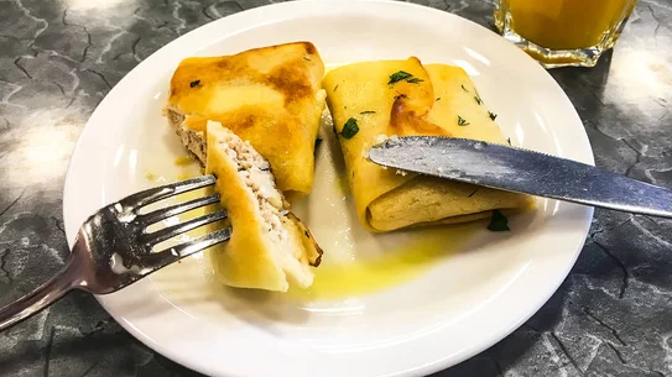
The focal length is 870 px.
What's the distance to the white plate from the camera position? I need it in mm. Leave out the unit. 298
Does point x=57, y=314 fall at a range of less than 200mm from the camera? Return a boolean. false
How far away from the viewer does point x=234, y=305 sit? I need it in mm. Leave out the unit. 300
